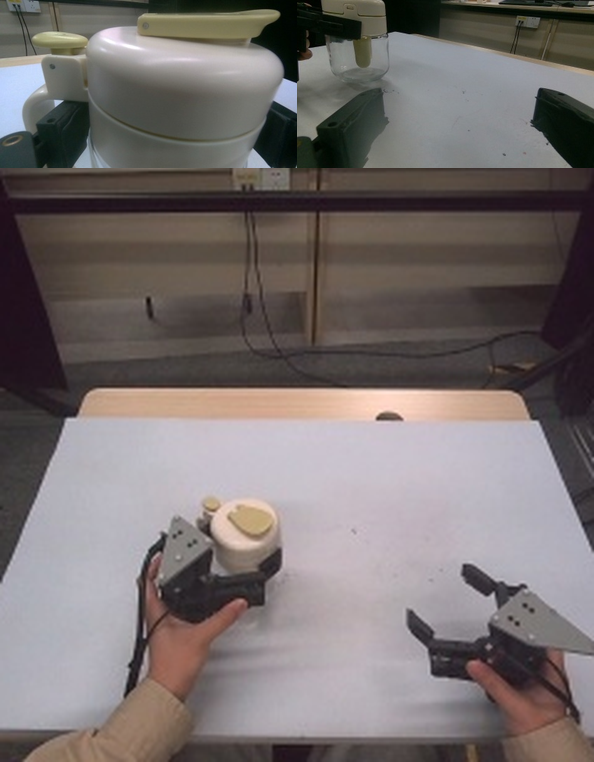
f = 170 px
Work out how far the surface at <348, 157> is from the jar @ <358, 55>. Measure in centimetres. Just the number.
20.0
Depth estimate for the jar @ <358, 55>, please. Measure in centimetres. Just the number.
22.8
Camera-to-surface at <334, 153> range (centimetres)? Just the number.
5.8
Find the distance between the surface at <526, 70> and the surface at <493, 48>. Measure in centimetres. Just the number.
124.9
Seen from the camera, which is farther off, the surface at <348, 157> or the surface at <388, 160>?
surface at <388, 160>
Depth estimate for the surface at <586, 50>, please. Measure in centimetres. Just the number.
119.3
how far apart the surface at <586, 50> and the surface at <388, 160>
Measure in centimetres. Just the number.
152.6
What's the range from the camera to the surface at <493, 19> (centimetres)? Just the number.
144.4
